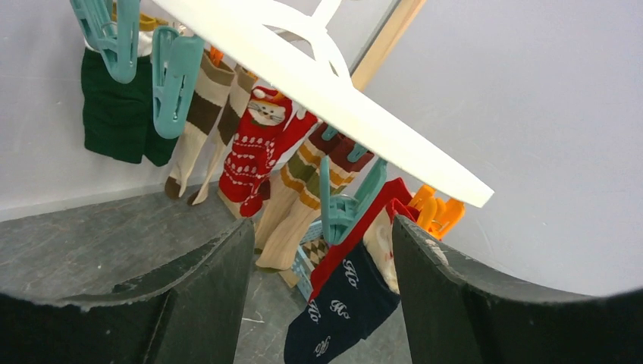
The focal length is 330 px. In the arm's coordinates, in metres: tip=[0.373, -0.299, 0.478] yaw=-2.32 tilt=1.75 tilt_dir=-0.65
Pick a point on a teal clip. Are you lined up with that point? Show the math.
Teal clip: at (177, 49)
Where the gripper would land if lowered vertically: below the image
Offset right in the image ≈ -0.090 m
Offset up in the image ≈ 0.060 m
Image right, in the arm's axes = (cos(yaw), sin(yaw)) = (cos(-2.32), sin(-2.32)) = (-0.681, -0.732)
Image up, in the arm's axes = (-sin(yaw), cos(yaw)) = (0.732, -0.681)
Move = offset right × image right + offset up × image up = -0.090 × (-0.681, -0.732) + 0.060 × (0.732, -0.681) = (0.105, 0.025) m
Goal = tip + move = (0.373, -0.299) + (0.105, 0.025) = (0.478, -0.274) m
Length of the move = √(0.105² + 0.025²) = 0.108 m
Lined up (within 0.02 m)? 0.108 ≥ 0.02, so no
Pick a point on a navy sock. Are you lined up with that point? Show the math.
Navy sock: at (353, 305)
Where the gripper would land if lowered vertically: below the image
Offset right in the image ≈ 0.125 m
Offset up in the image ≈ 0.080 m
Image right, in the arm's axes = (cos(yaw), sin(yaw)) = (cos(-2.32), sin(-2.32)) = (-0.681, -0.732)
Image up, in the arm's axes = (-sin(yaw), cos(yaw)) = (0.732, -0.681)
Move = offset right × image right + offset up × image up = 0.125 × (-0.681, -0.732) + 0.080 × (0.732, -0.681) = (-0.027, -0.146) m
Goal = tip + move = (0.373, -0.299) + (-0.027, -0.146) = (0.346, -0.445) m
Length of the move = √((-0.027)² + (-0.146)²) = 0.148 m
Lined up (within 0.02 m)? 0.148 ≥ 0.02, so no
